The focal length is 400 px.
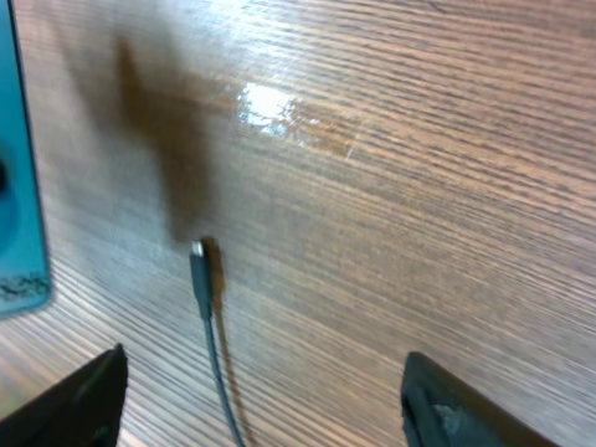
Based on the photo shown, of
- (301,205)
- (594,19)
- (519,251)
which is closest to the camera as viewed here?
(594,19)

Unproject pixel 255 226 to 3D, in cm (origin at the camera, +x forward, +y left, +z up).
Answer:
(18.7, 2.0, -0.1)

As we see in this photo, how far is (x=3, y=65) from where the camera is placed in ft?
0.464

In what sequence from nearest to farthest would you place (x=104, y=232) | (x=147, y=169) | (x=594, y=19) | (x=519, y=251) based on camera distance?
(x=594, y=19) < (x=519, y=251) < (x=147, y=169) < (x=104, y=232)

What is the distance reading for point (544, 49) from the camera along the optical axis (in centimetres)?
13.4

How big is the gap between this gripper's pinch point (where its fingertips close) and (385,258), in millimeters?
88

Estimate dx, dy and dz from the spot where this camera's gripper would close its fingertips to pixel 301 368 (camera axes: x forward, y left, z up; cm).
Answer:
(10.1, -0.9, -3.5)

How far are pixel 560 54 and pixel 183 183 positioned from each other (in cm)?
15.7

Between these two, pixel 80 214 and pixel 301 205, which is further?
pixel 80 214

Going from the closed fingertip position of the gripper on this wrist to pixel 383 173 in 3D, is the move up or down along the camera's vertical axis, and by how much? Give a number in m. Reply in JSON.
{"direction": "up", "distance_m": 0.054}

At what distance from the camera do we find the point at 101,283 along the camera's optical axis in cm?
23.5

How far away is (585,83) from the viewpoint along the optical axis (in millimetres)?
133

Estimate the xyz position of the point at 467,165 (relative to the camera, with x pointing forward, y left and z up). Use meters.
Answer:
(0.150, -0.061, 0.021)

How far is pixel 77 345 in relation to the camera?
0.846 feet

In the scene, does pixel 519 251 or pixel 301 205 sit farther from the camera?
pixel 301 205

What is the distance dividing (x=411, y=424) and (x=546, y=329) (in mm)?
90

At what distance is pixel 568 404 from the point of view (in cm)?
15.6

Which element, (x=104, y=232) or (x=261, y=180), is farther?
(x=104, y=232)

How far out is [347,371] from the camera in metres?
0.187

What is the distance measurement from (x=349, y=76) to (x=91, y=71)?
0.138 metres

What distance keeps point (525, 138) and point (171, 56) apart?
15.0 centimetres

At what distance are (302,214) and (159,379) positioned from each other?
0.465 ft

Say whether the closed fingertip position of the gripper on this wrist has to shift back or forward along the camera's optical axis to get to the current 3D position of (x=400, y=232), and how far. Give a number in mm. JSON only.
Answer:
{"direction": "forward", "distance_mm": 69}

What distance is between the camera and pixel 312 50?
160 mm

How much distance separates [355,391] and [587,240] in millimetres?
110

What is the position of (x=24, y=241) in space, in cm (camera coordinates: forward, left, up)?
(15.8, 11.4, -0.8)

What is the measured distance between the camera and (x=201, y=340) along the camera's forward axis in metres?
0.216
